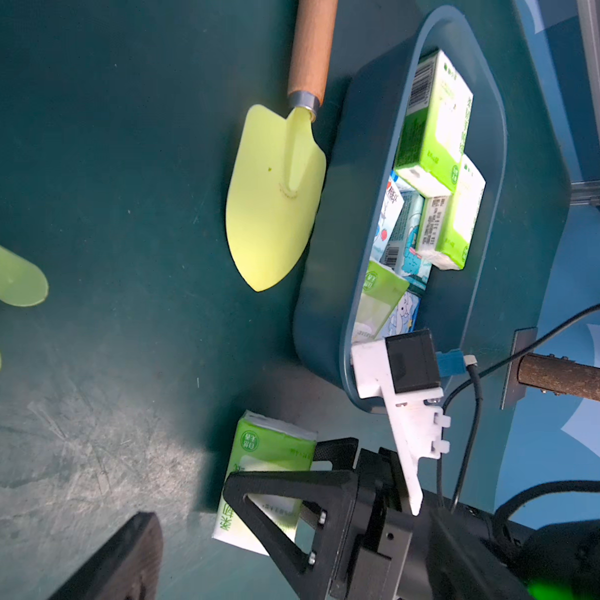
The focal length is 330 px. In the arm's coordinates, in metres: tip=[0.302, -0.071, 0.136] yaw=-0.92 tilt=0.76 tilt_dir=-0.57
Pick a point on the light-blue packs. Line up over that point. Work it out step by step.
Light-blue packs: at (411, 249)
Where the gripper would land: (145, 377)
Offset right in the image ≈ 0.218 m
Offset up in the image ≈ 0.060 m
Image right, in the arm's axes = (cos(yaw), sin(yaw)) = (cos(-0.92), sin(-0.92)) = (0.606, -0.796)
Image up, in the arm's axes = (-sin(yaw), cos(yaw)) = (0.796, 0.606)
Move = offset right · image right + offset up · image up = 0.218 · (0.606, -0.796) + 0.060 · (0.796, 0.606) = (0.180, -0.137) m
Target = tip + move = (0.302, -0.071) + (0.180, -0.137) = (0.482, -0.208) m
Length of the move = √(0.180² + (-0.137)²) = 0.226 m
Lined up already (within 0.02 m)? 0.226 ≥ 0.02, so no
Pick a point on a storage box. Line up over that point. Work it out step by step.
Storage box: at (347, 233)
Where the gripper would land: (145, 377)
Offset right in the image ≈ 0.119 m
Offset up in the image ≈ 0.073 m
Image right, in the arm's axes = (cos(yaw), sin(yaw)) = (cos(-0.92), sin(-0.92)) = (0.606, -0.796)
Image up, in the arm's axes = (-sin(yaw), cos(yaw)) = (0.796, 0.606)
Move = offset right · image right + offset up · image up = 0.119 · (0.606, -0.796) + 0.073 · (0.796, 0.606) = (0.130, -0.050) m
Target = tip + move = (0.302, -0.071) + (0.130, -0.050) = (0.432, -0.121) m
Length of the move = √(0.130² + (-0.050)²) = 0.139 m
Lined up already (within 0.02 m)? 0.139 ≥ 0.02, so no
